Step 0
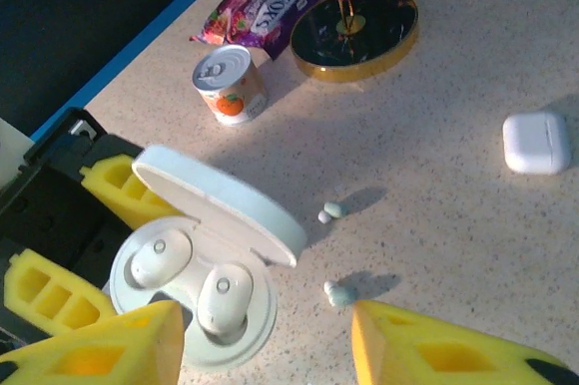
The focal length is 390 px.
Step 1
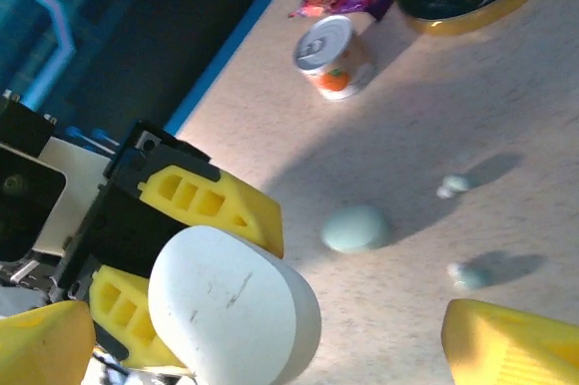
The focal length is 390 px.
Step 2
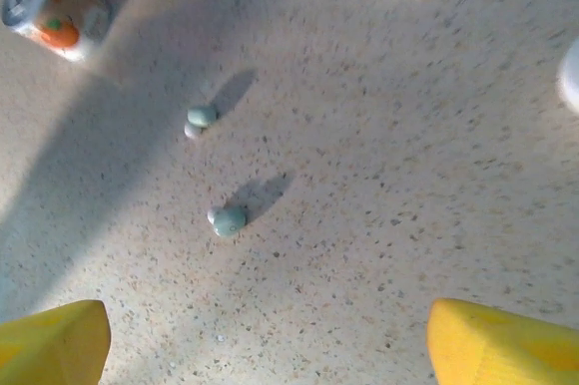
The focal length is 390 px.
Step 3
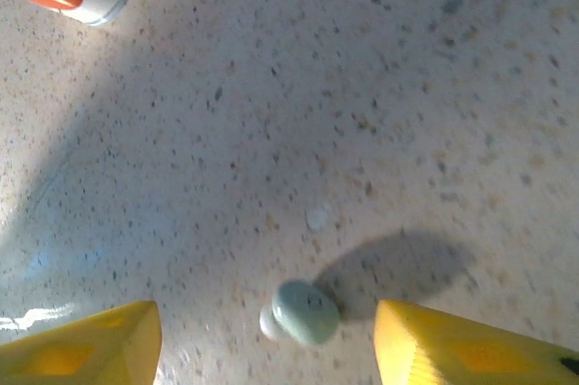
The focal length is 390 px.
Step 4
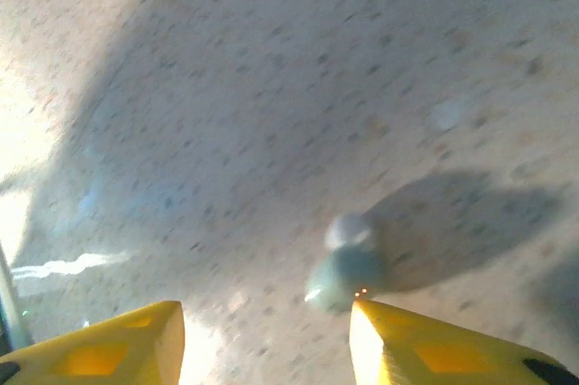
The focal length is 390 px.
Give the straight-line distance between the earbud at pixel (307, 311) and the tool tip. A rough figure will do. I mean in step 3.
2 centimetres.
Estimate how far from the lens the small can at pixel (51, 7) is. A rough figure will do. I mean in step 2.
33 centimetres.
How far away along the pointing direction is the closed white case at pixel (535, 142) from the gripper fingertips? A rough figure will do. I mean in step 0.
23 centimetres.
